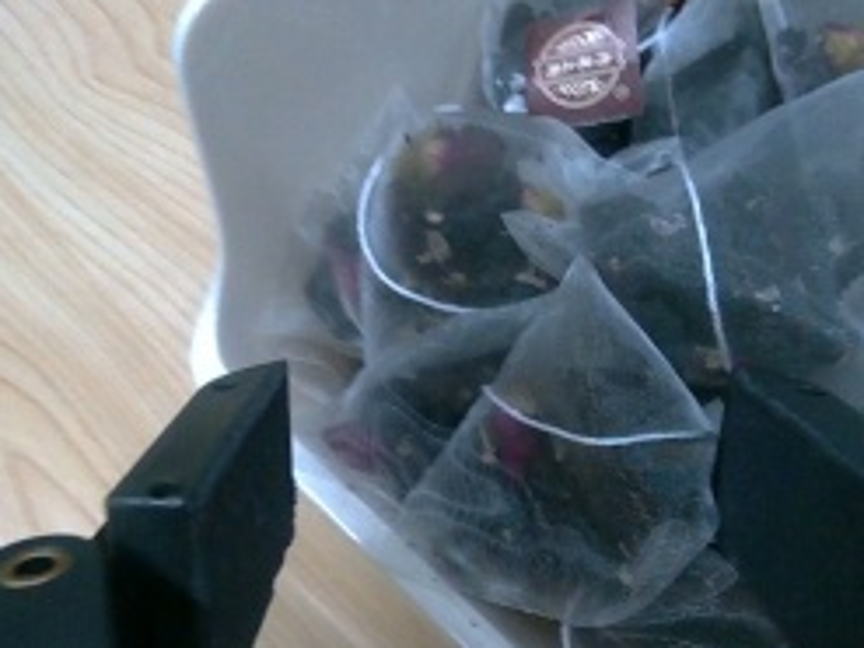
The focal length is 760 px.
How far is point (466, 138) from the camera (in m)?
0.122
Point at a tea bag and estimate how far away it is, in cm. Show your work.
Pixel: (561, 516)
Edges: (492, 601), (666, 368)
Size in the image = sqrt((666 - 492)^2 + (601 - 368)^2) = 291 px
True size ≈ 4.3 cm
Distance = focal length * true size / size in the image = 760 * 4.3 / 291 = 11.2 cm
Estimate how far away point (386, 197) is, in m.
0.121
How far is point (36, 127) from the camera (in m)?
0.261
